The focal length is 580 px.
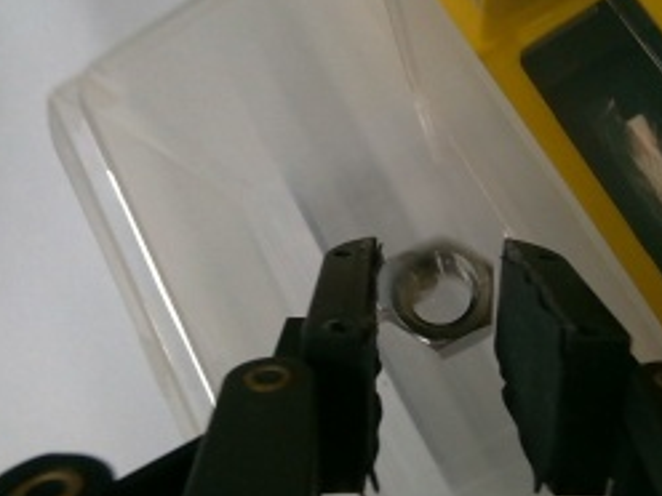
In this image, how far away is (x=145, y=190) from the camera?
12.6 cm

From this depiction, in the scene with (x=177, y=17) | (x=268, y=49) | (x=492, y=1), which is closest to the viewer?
(x=177, y=17)

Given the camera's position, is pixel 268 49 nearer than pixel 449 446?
Yes

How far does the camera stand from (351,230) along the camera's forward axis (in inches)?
8.18

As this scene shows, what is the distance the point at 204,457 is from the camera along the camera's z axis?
0.191 ft

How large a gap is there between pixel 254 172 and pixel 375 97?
0.053 metres

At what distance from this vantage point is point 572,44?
0.177 meters

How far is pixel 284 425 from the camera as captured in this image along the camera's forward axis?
6.2 centimetres

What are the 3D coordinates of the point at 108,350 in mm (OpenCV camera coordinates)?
(-81, 38, 221)

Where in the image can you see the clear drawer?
(217, 190)

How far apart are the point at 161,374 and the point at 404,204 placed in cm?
10.3

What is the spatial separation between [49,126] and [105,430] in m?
0.124

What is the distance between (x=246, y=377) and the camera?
7.1 cm

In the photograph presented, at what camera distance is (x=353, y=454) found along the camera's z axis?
2.98 inches

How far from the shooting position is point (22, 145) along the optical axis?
24.7 cm

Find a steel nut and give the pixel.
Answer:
(436,294)

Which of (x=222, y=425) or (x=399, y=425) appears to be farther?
(x=399, y=425)

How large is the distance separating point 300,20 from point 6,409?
0.603 feet

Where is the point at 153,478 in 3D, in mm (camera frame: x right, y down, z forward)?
(-19, 25, 66)
